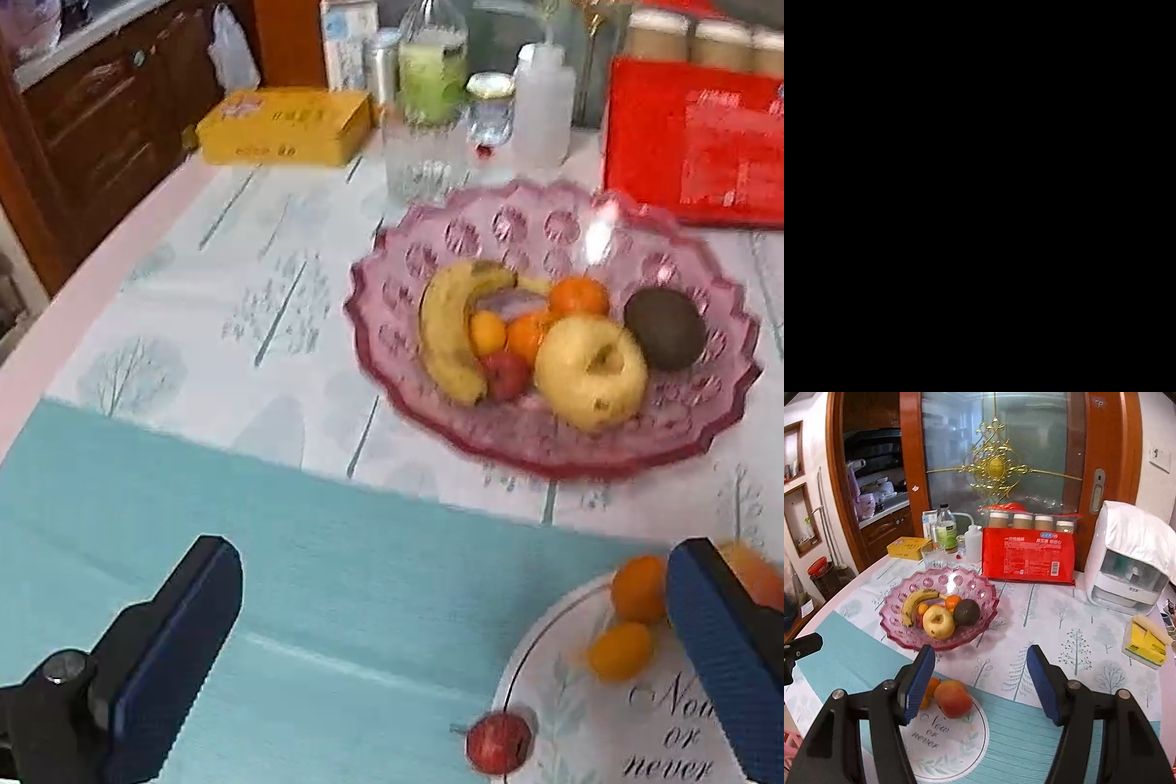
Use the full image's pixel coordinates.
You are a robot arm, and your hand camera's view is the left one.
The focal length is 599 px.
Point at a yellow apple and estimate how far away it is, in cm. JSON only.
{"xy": [591, 372], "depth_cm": 34.9}
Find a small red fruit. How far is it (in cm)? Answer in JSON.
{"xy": [499, 741], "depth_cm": 24.8}
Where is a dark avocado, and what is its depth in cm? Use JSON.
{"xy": [665, 330], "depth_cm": 36.3}
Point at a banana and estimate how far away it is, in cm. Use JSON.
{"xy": [449, 330], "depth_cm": 38.3}
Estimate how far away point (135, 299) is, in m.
0.481
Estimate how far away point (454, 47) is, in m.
0.557
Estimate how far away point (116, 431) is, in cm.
39.4
